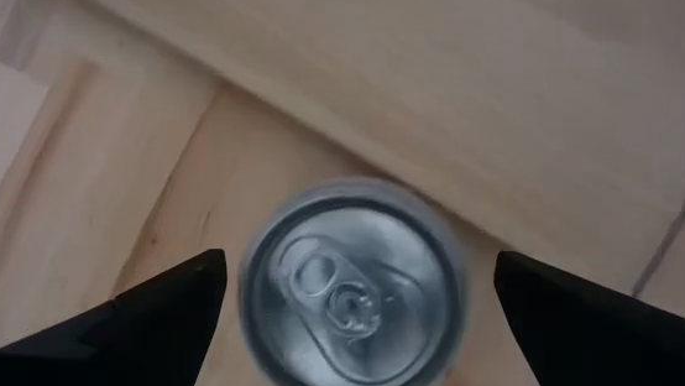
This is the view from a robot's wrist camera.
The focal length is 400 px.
Q1. distance camera the silver-topped can
Options: 86 mm | 10 mm | 20 mm | 41 mm
A1. 86 mm

Q2. Please report the left/right offset of the silver-topped can from the gripper. Roughly is fine.
A2. 4 mm to the left.

